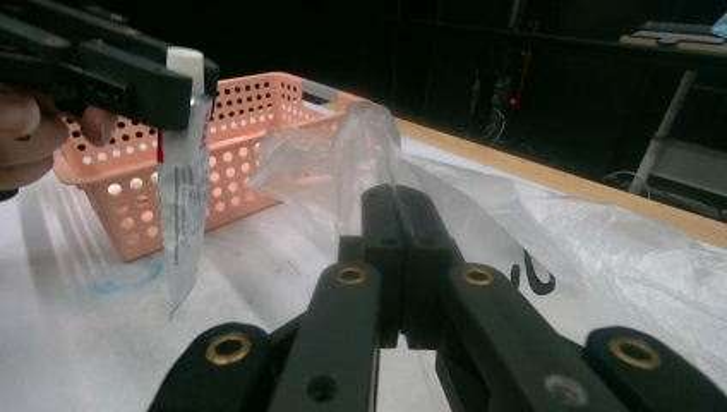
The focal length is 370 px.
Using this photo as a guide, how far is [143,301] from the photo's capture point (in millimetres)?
273

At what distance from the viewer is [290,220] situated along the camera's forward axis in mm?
361

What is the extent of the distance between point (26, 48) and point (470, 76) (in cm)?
163.1

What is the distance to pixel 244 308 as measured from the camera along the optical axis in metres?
0.268

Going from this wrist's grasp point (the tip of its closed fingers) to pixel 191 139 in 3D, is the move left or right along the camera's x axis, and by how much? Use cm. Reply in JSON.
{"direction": "left", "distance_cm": 8.1}

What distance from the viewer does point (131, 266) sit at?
1.000 feet

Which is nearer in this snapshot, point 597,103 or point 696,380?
point 696,380

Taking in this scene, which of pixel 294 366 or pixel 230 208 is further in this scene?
pixel 230 208

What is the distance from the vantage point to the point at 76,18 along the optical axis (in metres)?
0.164

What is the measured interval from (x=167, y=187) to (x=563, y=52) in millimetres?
1075

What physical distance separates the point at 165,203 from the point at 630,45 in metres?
1.081

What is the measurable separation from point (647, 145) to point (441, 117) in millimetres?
769

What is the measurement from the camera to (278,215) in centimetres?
36.9

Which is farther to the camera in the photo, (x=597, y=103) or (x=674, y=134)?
(x=597, y=103)

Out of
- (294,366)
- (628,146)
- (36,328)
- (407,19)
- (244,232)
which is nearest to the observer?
(294,366)

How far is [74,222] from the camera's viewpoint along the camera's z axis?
1.168 ft

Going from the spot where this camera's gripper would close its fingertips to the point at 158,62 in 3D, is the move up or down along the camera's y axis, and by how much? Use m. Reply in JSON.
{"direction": "up", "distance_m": 0.072}

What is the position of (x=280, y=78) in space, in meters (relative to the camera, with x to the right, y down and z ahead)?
(-0.117, -0.185, 0.532)

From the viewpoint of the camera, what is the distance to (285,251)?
0.323m

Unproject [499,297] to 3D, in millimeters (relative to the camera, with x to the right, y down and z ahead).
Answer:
(24, 16, 65)

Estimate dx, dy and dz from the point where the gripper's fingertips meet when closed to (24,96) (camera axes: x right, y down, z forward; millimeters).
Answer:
(-139, -51, 31)

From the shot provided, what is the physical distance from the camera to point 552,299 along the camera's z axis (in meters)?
0.267

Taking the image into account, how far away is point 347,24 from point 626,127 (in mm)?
1141

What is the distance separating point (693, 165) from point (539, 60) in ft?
2.543

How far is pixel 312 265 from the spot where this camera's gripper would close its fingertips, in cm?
20.6

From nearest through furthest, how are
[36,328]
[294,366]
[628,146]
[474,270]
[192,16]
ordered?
1. [294,366]
2. [474,270]
3. [36,328]
4. [192,16]
5. [628,146]

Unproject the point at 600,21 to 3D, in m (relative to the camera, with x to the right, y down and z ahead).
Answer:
(0.963, -0.748, 1.487)
